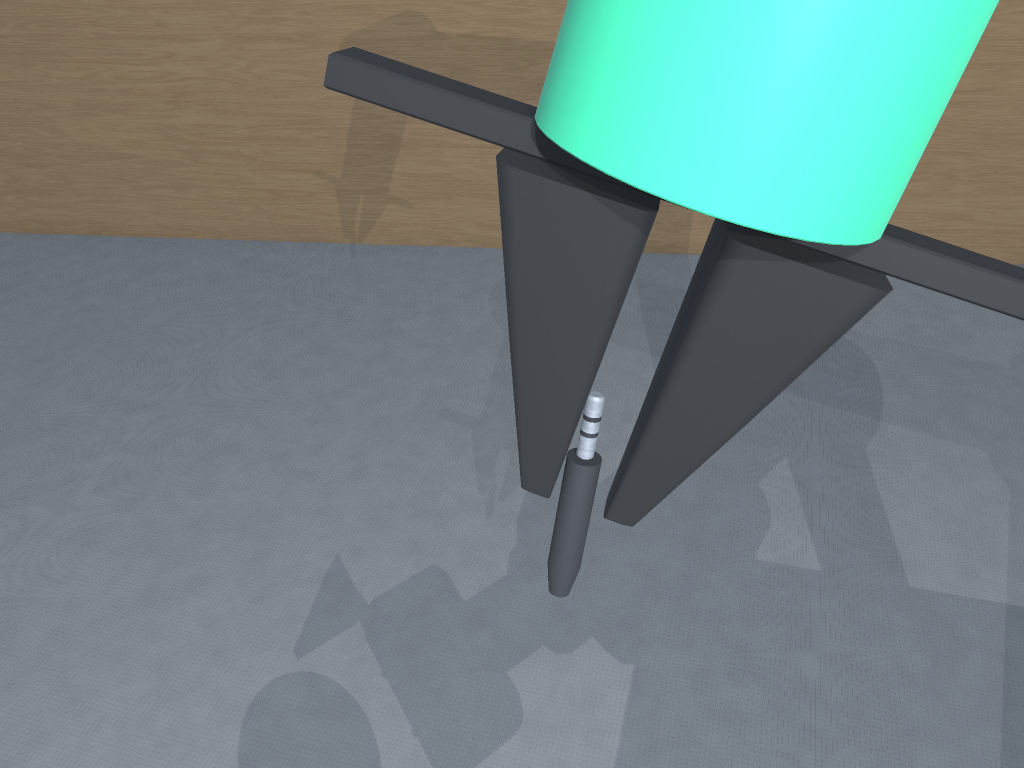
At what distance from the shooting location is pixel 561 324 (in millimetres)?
154

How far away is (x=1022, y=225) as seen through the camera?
2.785m

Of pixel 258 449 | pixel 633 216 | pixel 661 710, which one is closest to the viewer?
pixel 633 216

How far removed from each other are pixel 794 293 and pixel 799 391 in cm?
228.1

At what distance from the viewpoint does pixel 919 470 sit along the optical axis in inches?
80.73

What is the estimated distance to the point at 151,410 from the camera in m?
2.298

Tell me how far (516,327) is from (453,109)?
0.124 ft

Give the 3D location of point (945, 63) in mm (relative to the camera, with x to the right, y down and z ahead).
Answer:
(58, -43, 120)

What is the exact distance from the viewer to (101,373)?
8.014 ft

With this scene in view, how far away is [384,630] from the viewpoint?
1701 mm

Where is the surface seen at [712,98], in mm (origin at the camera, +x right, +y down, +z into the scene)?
(26, -37, 117)

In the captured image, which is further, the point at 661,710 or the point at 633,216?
the point at 661,710

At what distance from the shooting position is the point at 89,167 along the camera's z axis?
3.017 metres

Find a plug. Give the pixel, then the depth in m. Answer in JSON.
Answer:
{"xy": [575, 502], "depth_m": 0.179}

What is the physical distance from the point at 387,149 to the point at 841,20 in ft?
9.444

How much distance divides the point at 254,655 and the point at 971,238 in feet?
8.018

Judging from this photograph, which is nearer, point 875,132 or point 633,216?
point 875,132

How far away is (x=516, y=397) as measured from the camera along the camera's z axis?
0.543 ft
